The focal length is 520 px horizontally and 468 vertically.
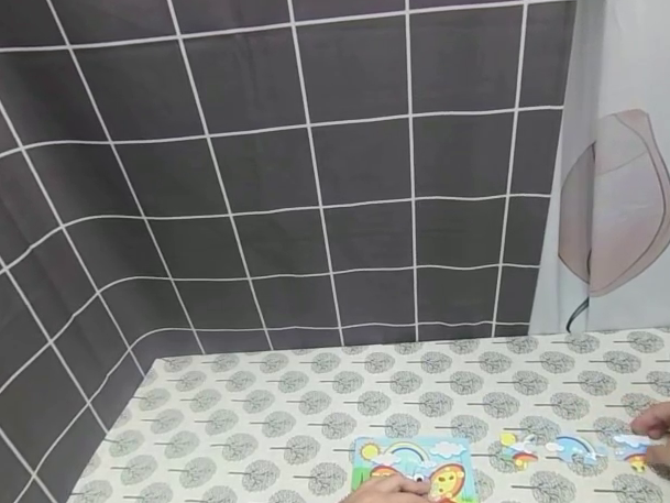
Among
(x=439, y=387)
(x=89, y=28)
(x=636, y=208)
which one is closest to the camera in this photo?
(x=89, y=28)

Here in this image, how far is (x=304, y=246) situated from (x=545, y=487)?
0.449m

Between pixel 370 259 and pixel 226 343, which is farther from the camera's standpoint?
pixel 226 343

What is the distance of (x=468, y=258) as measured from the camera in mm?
748

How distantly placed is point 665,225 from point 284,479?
0.619 m

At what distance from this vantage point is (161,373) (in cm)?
85.6

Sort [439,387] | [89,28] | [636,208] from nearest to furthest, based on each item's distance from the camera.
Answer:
[89,28] < [636,208] < [439,387]

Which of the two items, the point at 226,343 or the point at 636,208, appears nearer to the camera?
the point at 636,208

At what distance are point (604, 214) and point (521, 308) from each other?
0.201 m

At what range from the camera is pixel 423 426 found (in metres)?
0.697

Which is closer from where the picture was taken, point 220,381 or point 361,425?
point 361,425

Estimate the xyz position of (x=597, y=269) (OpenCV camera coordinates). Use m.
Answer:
(0.377, 0.029, 0.737)

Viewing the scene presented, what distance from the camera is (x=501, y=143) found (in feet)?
2.112

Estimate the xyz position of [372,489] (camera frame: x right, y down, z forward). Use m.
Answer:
(0.040, 0.284, 0.553)

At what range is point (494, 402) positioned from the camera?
71.3 centimetres

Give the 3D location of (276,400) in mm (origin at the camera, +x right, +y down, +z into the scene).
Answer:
(-87, 248, 775)

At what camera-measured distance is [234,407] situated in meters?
0.771

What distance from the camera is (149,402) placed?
0.805 meters

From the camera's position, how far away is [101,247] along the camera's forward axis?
0.743 m

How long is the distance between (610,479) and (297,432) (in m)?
0.391

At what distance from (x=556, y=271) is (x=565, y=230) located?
0.067 meters

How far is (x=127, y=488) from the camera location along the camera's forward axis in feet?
2.206

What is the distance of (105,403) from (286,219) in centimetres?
40.3
